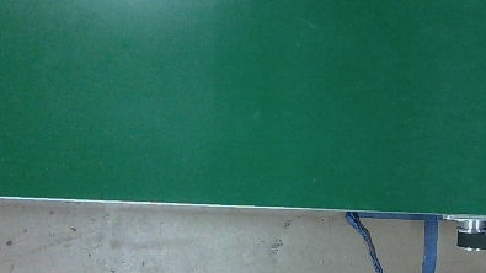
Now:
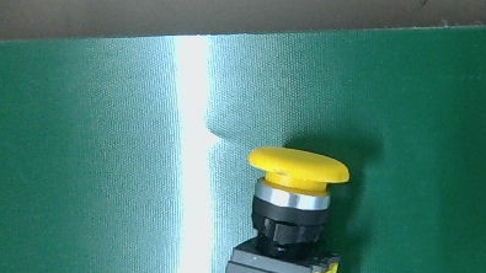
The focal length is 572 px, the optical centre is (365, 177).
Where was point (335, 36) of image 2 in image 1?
out of view
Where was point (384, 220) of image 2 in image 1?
[336, 95]
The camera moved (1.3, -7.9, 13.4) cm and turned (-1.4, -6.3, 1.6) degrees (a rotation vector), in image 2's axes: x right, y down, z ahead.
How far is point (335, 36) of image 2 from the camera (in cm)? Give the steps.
Same point in image 1: out of view, so can't triangulate
Depth ≈ 22.9 cm
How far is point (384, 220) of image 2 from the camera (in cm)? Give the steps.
Same point in image 1: (336, 95)
Lens distortion: small
Corrected for the turn = (336, 95) rotated by (1.4, 6.3, -1.6) degrees = (396, 81)
Shift in y = 81 − 220 = -139 px
Pixels from centre = 81 − 177 = -96 px
Depth = (focal length × move down − pixels from centre × move ahead) / shift = (572 × (-7.9) − (-96) × 13.4) / (-139) = (-4518.8 − (-1286.4)) / (-139) = -3232.4 / (-139) = 23.3 cm
